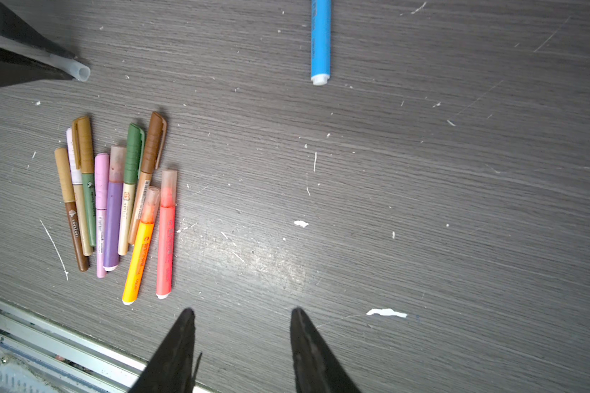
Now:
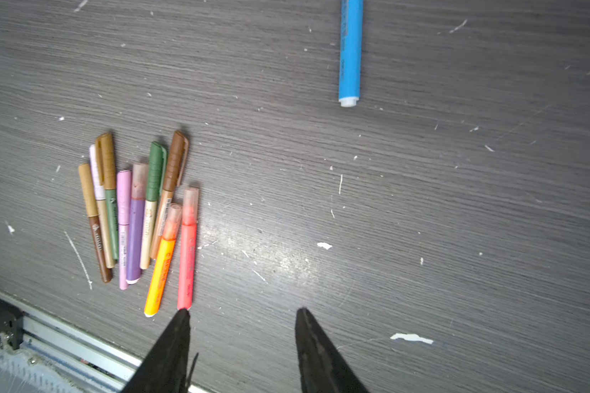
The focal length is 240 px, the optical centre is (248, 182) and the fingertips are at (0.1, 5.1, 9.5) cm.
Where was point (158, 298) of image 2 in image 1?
[137, 285]
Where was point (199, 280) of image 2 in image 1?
[178, 265]
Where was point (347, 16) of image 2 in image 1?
out of view
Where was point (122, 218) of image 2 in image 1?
[99, 203]
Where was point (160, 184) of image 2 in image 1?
[139, 166]
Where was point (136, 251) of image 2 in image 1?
[113, 236]
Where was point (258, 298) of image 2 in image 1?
[237, 280]
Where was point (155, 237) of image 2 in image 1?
[133, 221]
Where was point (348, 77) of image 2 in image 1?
[319, 57]
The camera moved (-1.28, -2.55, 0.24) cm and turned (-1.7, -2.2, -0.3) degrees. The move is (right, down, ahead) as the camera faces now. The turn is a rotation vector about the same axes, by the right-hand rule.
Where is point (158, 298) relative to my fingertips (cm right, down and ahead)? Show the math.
Match in image 1: (137, 285)
Lens distortion: small
Without the rotation = (137, 285) rotated by (1.7, 2.2, 0.3) degrees = (149, 275)
Disparity in y = 275 - 298 = -23 px
Pixels from centre = 275 - 182 = 93 px
Depth = (focal length * move down - pixels from centre * move ahead) / disparity = (240 * (-2.55) - 93 * 0.24) / (-23) = (-612 - 22.32) / (-23) = -634.32 / (-23) = 27.6 cm
Right of the camera ~ -10.4 cm
Down from the camera ~ 12.4 cm
From the fingertips = (right, down, depth) - fingertips = (-10.4, 12.4, 27.6) - (0.1, 5.1, 9.5) = (-10.5, 7.3, 18.1) cm
Is that point where the fingertips would close? no
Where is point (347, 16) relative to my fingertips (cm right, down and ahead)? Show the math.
Match in image 1: out of view, so can't triangulate
Estimated depth ~ 18.4 cm
Right of the camera ~ 7.6 cm
Down from the camera ~ -11.9 cm
From the fingertips = (right, down, depth) - fingertips = (7.6, -11.9, 18.4) - (0.1, 5.1, 9.5) = (7.5, -17.0, 8.9) cm
Is that point where the fingertips would close? no
